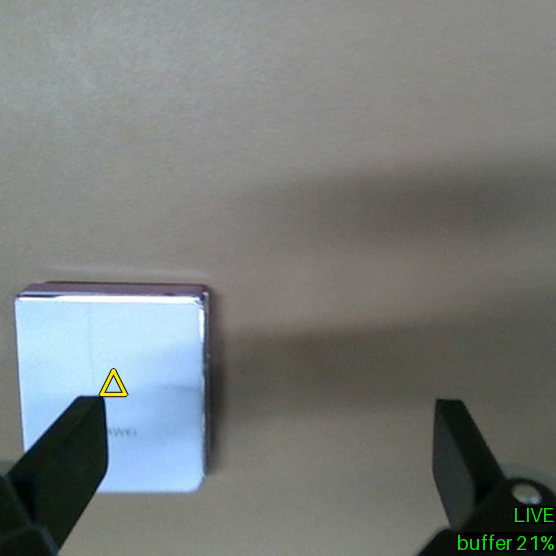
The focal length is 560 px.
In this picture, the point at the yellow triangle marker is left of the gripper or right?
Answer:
left
